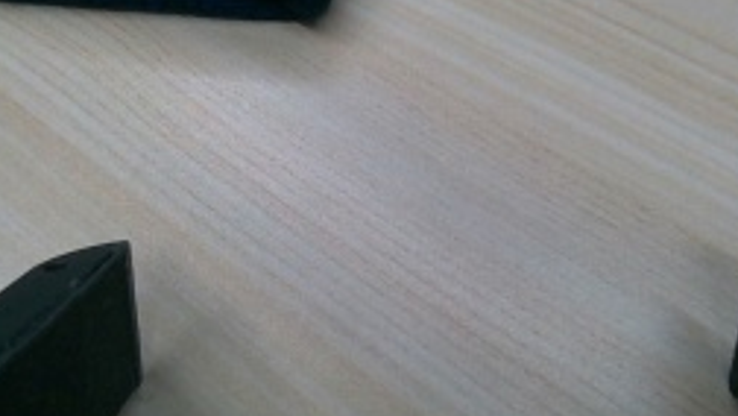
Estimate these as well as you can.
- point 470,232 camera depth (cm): 11.4
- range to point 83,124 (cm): 12.4
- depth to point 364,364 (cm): 10.3
